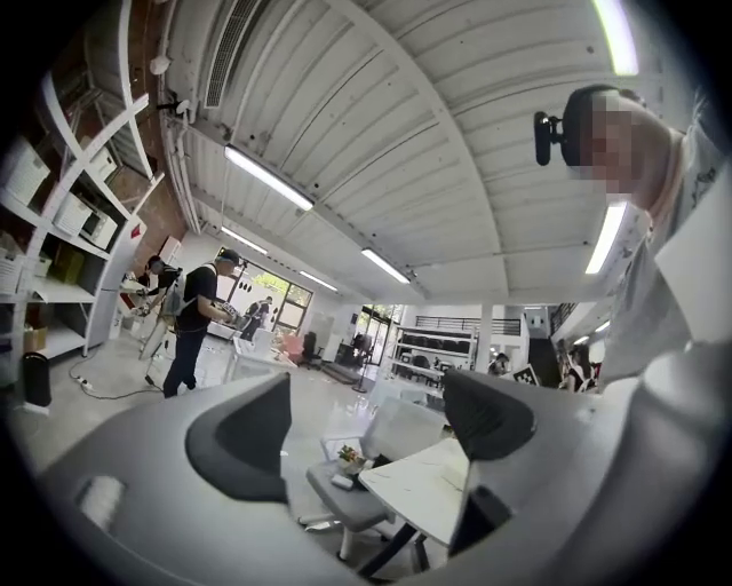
Prompt: Which is more close to camera, the spot seen at (x=399, y=426) or the point at (x=257, y=148)?
Response: That would be the spot seen at (x=399, y=426).

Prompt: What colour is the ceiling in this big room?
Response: The ceiling is white.

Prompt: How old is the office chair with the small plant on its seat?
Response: Can't tell from the photo.

Prompt: depth of the point at (x=451, y=236)
Response: The camera is 2.28 m from the point at (x=451, y=236).

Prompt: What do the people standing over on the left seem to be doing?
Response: Working with some handheld equipment.

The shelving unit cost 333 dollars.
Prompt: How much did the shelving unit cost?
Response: 333 dollars.

